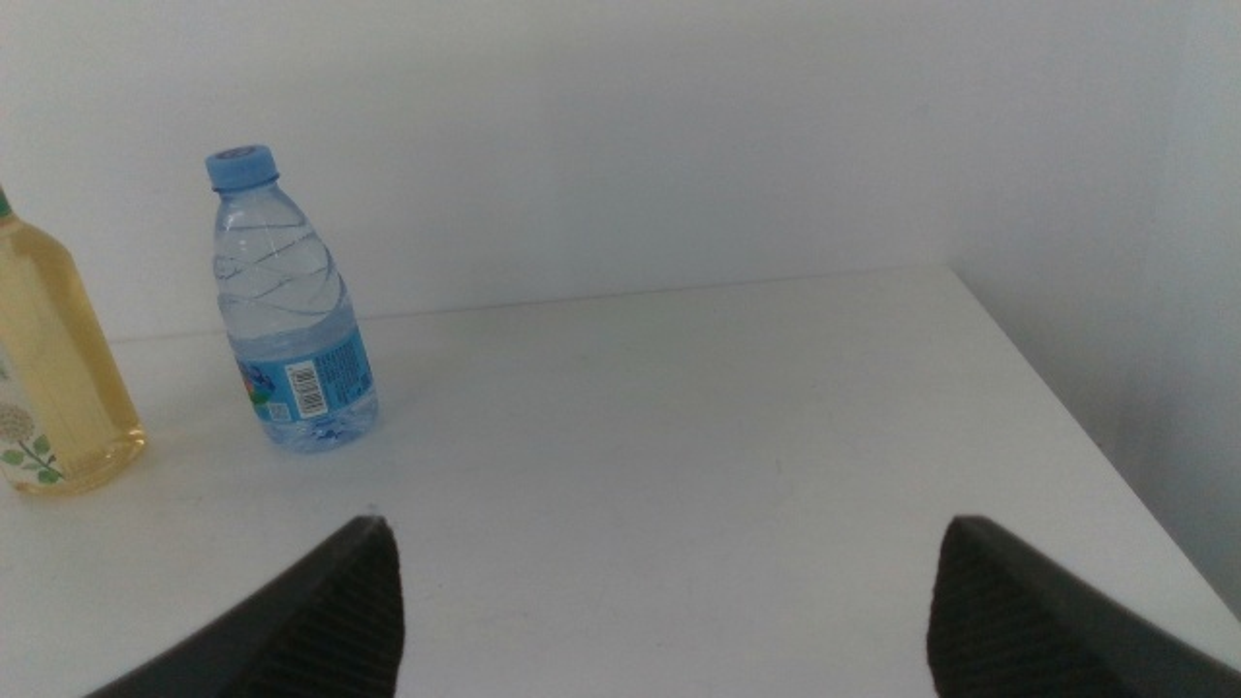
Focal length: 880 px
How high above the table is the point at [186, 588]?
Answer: 0.0cm
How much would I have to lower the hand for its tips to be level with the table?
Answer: 17.9cm
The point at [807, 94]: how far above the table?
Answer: 13.6cm
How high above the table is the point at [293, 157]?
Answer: 12.1cm
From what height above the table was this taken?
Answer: 26.1cm
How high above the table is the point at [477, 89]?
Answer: 15.7cm
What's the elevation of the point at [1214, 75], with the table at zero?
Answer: 13.7cm
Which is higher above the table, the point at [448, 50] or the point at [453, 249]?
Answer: the point at [448, 50]
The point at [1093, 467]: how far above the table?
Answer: 0.0cm
